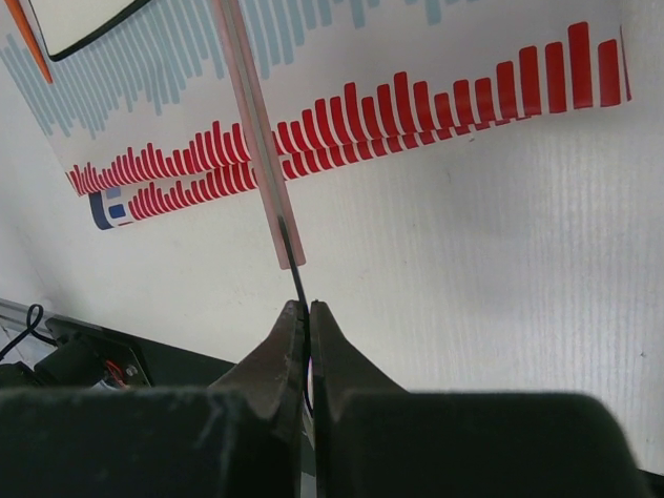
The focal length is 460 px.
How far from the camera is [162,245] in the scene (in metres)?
0.366

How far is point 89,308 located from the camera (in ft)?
1.657

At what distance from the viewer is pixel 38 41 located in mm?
315

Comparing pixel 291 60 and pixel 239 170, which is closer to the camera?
pixel 291 60

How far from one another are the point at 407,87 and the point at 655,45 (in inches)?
3.40

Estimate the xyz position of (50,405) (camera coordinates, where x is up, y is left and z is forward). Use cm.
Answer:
(-1.2, 2.1, 3.2)

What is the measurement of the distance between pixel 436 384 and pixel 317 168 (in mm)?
153

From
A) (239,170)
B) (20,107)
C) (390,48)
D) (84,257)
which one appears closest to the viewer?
(390,48)

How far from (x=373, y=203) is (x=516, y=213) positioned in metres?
0.072

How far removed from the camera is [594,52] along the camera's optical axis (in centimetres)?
15.7

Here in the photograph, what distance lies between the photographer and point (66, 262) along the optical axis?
0.475 m

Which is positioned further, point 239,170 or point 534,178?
point 239,170

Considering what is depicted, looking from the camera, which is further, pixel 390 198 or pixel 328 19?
pixel 390 198

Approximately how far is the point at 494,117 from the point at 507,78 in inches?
0.59

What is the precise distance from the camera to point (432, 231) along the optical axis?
23.6 cm

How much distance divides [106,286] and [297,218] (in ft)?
0.922

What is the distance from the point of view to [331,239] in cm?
27.2

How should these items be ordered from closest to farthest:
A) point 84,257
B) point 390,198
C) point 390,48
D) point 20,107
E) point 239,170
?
point 390,48 < point 390,198 < point 239,170 < point 20,107 < point 84,257

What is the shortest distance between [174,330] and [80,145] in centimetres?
18.3

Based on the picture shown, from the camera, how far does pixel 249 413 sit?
3.7cm

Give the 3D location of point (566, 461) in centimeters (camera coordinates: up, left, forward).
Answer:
(-1.5, -1.6, 3.1)

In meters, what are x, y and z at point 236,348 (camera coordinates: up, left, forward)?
(-0.085, 0.081, 0.384)

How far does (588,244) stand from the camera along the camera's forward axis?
20.1 centimetres
